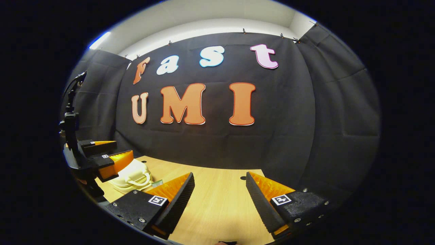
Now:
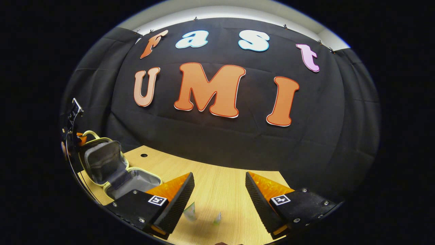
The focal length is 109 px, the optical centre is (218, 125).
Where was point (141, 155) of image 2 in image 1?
[142, 161]
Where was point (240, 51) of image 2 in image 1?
[201, 69]
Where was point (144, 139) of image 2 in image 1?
[144, 150]
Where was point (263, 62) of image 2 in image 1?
[219, 73]
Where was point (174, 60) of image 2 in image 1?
[156, 85]
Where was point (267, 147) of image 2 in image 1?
[238, 145]
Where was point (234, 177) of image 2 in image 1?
[214, 175]
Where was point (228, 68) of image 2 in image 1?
[192, 87]
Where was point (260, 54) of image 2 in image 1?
[217, 68]
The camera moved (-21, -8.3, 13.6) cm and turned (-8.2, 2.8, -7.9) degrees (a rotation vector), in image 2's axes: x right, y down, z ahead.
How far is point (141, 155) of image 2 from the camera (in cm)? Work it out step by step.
In image 1: (142, 161)
Lens distortion: too large to triangulate
Depth by eye ≈ 63.0 cm
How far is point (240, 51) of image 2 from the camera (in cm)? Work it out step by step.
In image 1: (201, 69)
Lens distortion: too large to triangulate
Depth by eye ≈ 46.9 cm
